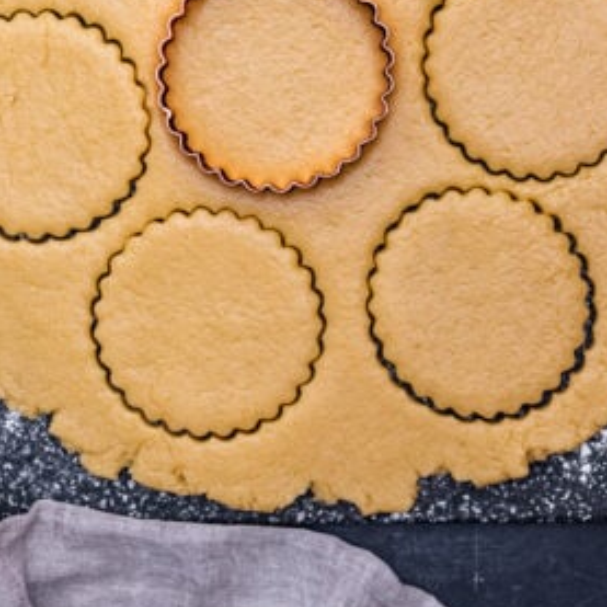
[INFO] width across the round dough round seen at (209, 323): 77 mm
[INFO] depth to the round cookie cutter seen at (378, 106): 701 mm
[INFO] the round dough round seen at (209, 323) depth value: 705 mm
